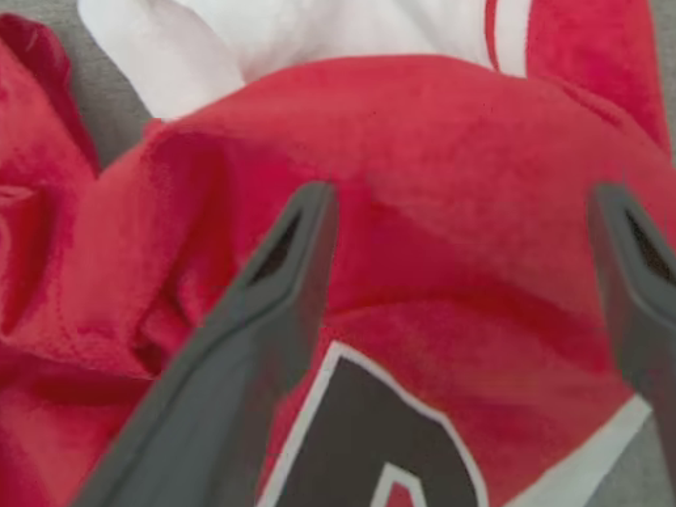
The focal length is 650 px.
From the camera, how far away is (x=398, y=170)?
0.123 m

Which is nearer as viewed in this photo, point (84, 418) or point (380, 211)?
point (380, 211)

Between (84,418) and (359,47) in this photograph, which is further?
(84,418)

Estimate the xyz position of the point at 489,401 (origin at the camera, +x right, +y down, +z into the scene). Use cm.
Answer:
(3.1, 3.1, 13.5)

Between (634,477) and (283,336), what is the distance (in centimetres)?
12.9

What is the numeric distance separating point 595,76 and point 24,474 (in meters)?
0.164

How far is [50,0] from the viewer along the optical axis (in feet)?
0.660

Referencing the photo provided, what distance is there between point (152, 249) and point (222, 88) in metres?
0.041

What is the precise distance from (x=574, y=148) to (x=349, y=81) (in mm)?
47

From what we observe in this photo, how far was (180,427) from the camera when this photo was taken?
0.238 feet

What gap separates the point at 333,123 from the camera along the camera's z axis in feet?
0.403

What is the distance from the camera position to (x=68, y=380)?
16.4 cm

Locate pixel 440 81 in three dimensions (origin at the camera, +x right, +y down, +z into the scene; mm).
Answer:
(20, -33, 121)

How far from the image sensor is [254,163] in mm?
130

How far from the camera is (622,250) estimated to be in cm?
8.4

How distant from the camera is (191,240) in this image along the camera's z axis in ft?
0.456

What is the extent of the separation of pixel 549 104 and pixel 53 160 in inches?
4.73

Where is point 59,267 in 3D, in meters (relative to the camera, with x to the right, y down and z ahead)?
(-0.063, 0.002, 0.161)

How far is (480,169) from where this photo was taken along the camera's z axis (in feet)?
0.397
